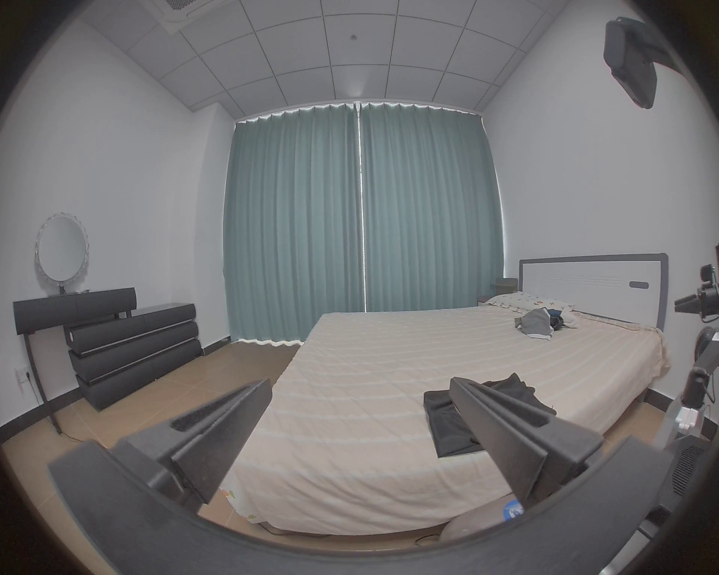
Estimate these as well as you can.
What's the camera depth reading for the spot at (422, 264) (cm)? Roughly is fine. Approximately 201 centimeters.
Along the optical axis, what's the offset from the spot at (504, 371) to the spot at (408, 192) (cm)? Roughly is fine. About 140 centimeters further away.
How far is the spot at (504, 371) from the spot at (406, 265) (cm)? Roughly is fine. Estimated: 156 centimeters.
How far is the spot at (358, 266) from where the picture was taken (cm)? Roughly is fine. Roughly 202 centimeters.
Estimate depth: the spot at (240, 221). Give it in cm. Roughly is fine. I'd estimate 197 centimeters.
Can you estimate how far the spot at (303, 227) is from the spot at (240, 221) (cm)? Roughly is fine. About 79 centimeters.
